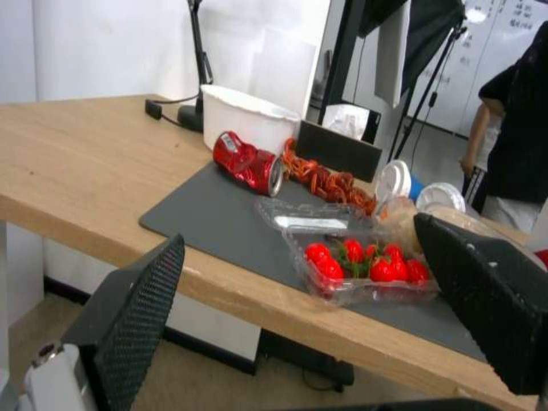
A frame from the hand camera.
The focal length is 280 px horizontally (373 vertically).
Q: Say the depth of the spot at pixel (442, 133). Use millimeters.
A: ~2662 millimeters
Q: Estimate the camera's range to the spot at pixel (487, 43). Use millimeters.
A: ~2262 millimeters
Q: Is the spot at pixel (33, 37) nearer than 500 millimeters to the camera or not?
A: no
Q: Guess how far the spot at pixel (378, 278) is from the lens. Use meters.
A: ~0.32 meters
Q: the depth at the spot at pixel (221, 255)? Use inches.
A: ~12 inches
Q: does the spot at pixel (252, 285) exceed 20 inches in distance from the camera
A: no
